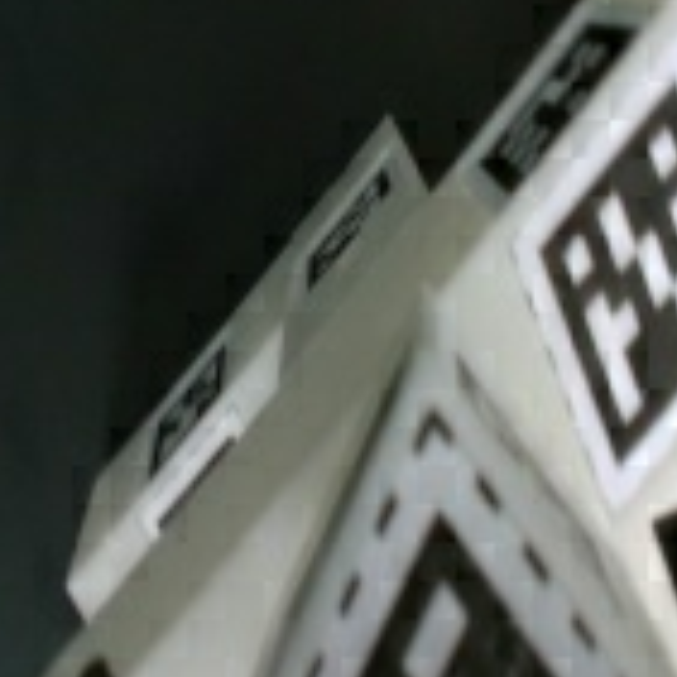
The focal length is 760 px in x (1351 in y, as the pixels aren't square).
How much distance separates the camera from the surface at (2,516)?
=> 20.1 cm
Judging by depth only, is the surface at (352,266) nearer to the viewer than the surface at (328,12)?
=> yes
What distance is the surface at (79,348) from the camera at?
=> 19.5 cm
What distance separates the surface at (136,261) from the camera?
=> 19.2 cm
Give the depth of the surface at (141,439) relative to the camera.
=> 19.4 cm
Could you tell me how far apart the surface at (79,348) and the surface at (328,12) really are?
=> 7.8 cm
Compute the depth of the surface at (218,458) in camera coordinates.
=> 17.5 cm
